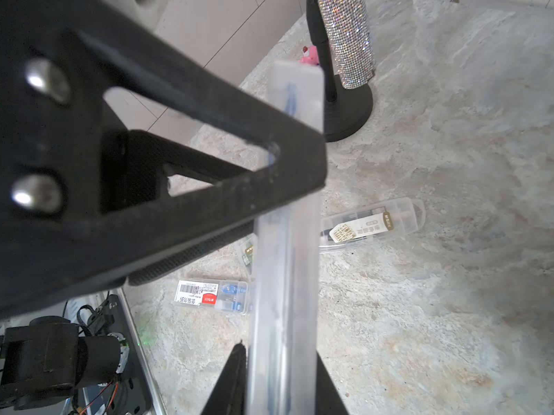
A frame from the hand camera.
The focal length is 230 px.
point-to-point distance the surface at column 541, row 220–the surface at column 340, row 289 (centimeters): 21.5
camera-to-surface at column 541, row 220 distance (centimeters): 23.9
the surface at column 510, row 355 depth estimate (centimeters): 20.9
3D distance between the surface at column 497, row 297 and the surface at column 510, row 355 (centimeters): 4.8
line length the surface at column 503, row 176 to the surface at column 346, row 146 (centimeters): 18.6
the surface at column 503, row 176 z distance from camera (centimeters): 26.8
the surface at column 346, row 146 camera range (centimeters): 36.3
